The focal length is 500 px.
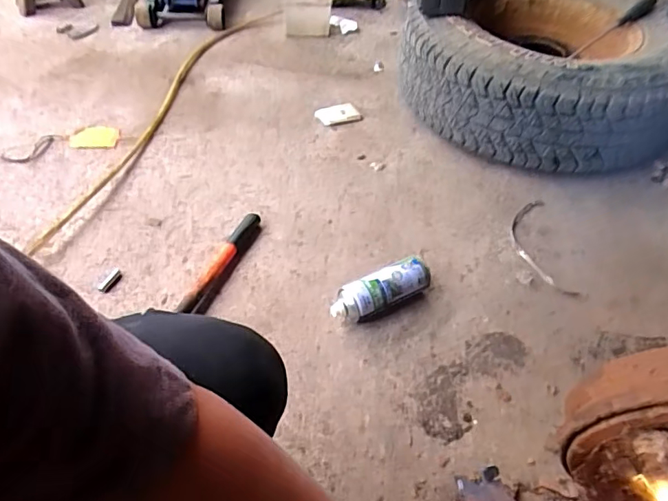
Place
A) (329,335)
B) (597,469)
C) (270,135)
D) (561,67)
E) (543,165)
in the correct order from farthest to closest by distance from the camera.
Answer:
(270,135), (543,165), (561,67), (329,335), (597,469)

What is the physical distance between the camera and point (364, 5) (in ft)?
5.277

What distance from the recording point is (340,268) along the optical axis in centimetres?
93.0

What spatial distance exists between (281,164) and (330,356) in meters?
0.498

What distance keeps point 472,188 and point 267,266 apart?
0.491 metres

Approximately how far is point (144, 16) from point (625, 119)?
1.343 meters

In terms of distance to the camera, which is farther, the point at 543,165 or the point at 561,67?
the point at 543,165

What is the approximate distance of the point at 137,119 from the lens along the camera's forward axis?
120.9 cm

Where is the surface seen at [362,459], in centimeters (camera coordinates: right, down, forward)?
(4.1, 29.6, 70.3)

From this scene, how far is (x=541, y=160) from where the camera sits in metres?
1.063

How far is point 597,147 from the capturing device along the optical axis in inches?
39.91

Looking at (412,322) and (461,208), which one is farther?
(461,208)

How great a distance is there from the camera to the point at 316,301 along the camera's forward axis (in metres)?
0.872

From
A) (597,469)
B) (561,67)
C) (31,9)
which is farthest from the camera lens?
(31,9)

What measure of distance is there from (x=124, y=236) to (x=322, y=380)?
1.552 ft

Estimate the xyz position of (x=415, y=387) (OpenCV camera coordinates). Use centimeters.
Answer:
(12.8, 21.5, 78.2)

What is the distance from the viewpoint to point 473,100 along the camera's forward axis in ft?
3.400

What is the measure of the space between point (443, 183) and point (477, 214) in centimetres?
11.7

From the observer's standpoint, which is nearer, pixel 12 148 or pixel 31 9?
pixel 12 148

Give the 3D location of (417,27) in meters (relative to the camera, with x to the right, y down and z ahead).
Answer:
(0.190, -0.504, 1.124)

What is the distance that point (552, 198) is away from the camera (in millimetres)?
1068

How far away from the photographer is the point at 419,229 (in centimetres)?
100.9

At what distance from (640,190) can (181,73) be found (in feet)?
3.796
